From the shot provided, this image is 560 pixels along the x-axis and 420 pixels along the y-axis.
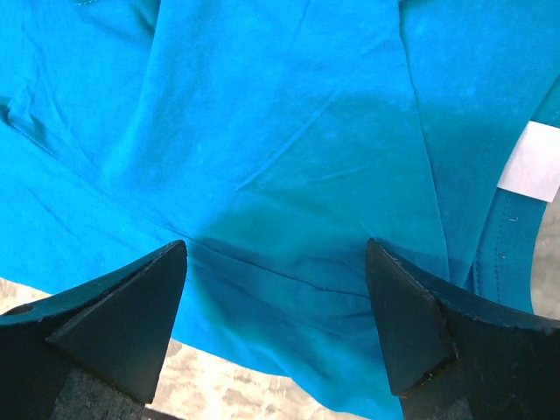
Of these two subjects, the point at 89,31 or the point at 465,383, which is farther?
the point at 89,31

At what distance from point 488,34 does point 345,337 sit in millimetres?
132

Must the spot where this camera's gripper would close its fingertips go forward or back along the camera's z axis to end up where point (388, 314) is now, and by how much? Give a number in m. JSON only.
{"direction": "back", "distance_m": 0.034}

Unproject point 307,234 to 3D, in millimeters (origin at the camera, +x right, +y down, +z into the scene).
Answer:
(9, 11, 148)

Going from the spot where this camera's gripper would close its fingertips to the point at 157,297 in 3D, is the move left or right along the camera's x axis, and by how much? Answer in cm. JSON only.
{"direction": "left", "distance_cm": 3.9}

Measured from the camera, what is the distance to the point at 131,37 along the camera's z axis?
14.2cm

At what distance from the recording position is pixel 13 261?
18.4 cm

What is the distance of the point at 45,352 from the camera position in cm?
6.4

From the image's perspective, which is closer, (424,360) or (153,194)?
(424,360)

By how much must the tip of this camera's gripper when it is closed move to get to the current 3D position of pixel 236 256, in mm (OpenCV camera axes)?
(-18, 4, 9)

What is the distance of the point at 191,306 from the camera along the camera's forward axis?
0.168 metres

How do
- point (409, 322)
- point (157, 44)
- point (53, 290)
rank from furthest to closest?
point (53, 290)
point (157, 44)
point (409, 322)

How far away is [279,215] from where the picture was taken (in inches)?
5.84

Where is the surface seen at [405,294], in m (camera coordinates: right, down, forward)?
(0.034, 0.025, 0.099)

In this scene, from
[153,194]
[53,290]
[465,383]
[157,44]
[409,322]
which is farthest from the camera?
[53,290]

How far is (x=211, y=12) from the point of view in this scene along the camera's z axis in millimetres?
129

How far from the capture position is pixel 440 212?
0.450ft

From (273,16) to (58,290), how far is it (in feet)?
0.574

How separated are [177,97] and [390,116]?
8.6 cm

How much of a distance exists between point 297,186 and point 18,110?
0.455 feet

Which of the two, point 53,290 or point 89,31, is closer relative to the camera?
point 89,31

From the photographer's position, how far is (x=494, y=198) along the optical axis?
0.133 metres

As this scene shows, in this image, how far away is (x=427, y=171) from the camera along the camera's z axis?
0.134 m

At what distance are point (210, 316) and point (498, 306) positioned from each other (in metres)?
0.126

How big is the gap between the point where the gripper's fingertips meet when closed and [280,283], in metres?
0.018

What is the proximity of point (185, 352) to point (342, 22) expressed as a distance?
175mm

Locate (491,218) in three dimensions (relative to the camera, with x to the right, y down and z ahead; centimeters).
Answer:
(8.1, 0.4, 13.5)
